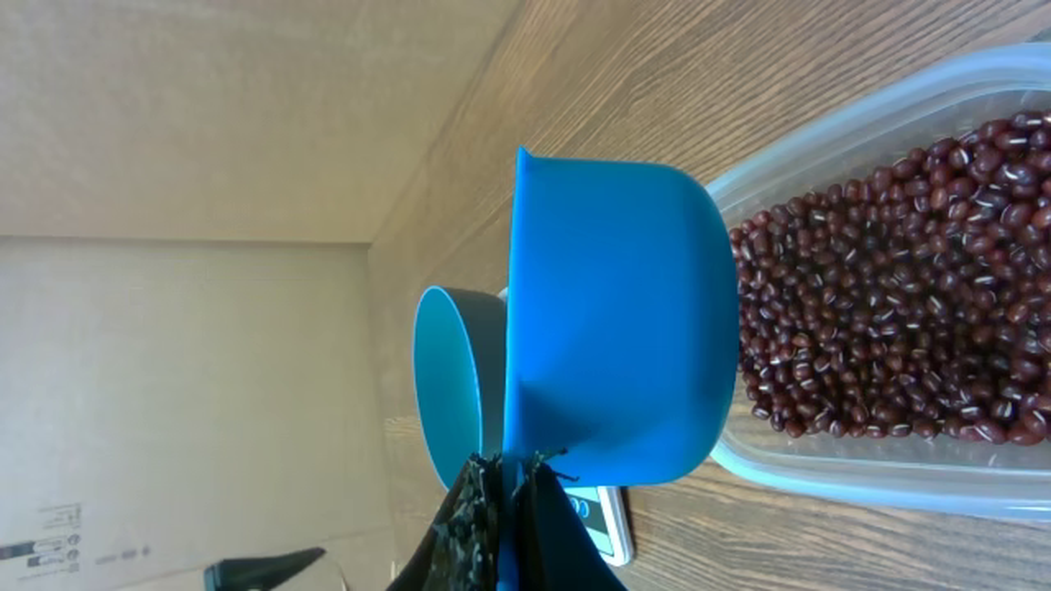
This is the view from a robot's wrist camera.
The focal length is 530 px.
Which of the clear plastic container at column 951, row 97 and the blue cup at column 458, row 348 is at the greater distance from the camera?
The blue cup.
